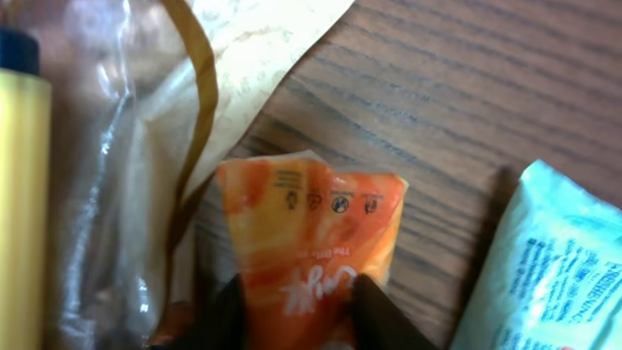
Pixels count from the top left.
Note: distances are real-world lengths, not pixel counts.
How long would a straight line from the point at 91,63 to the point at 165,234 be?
Roughly 4.8 cm.
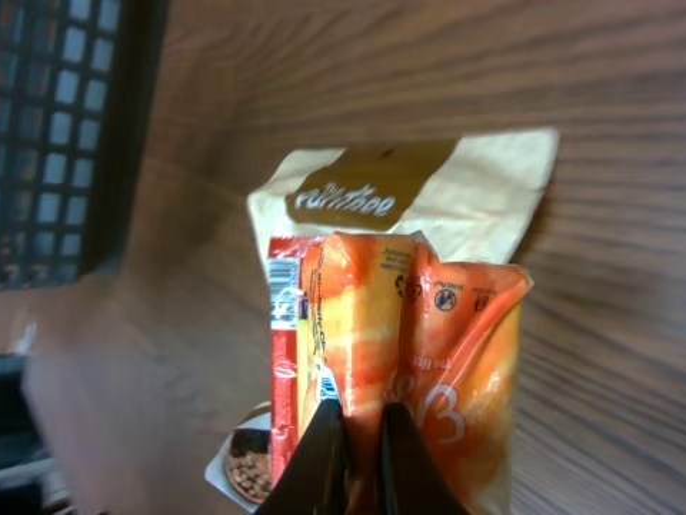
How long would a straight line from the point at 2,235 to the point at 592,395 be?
Roughly 47.0 cm.
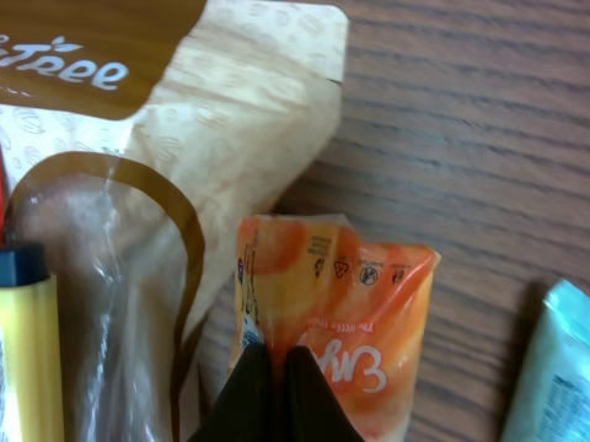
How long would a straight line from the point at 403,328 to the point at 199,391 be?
Roughly 7.5 cm.
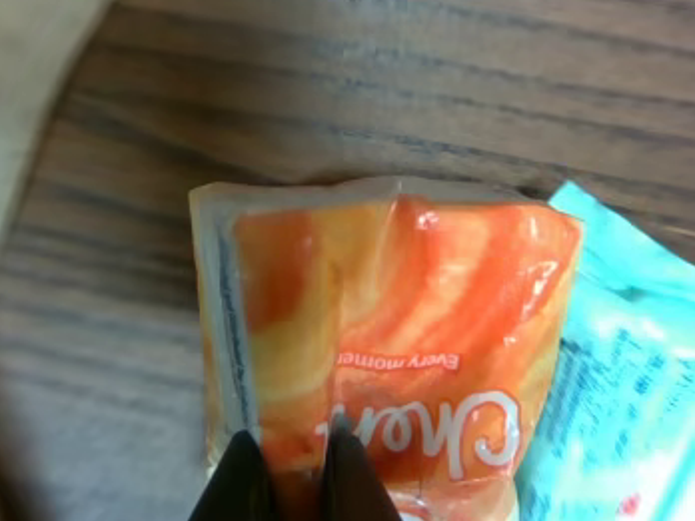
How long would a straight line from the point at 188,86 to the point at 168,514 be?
Roughly 8.2 cm.
